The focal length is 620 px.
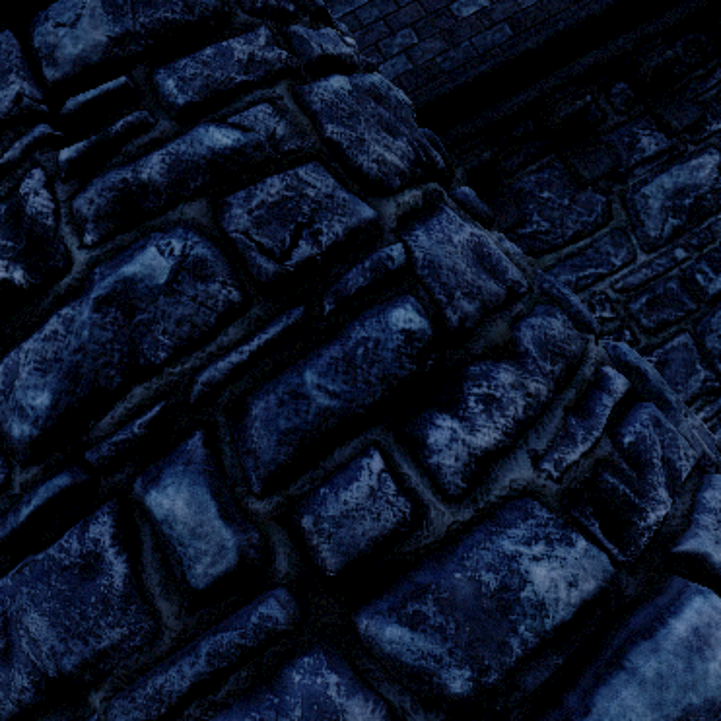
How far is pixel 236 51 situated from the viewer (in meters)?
2.49

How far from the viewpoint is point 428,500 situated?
2042 millimetres

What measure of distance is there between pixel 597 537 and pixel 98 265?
6.27ft

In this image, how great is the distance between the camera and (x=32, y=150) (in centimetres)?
221

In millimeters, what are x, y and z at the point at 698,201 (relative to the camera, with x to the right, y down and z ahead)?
(3090, -1519, 5992)

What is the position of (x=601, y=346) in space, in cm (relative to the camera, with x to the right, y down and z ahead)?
(102, -8, 282)

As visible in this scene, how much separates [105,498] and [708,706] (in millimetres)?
1834

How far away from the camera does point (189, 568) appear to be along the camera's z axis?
189cm

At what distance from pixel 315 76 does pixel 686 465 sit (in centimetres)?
221

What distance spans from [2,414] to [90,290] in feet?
1.72

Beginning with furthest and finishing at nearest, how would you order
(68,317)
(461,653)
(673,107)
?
(673,107) → (68,317) → (461,653)

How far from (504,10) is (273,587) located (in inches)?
212

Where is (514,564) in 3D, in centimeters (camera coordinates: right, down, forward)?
(43, 57, 198)

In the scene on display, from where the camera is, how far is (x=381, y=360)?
7.01 feet

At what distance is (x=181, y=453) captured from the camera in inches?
77.8

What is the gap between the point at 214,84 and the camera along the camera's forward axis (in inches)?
94.4

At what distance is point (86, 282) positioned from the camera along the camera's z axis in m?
2.11

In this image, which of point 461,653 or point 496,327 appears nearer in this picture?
point 461,653

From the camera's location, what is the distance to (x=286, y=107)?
2.47 metres

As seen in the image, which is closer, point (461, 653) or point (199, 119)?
point (461, 653)

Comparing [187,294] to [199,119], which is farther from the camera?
[199,119]

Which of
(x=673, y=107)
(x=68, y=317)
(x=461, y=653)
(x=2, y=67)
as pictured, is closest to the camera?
(x=461, y=653)

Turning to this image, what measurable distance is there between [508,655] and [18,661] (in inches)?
58.7
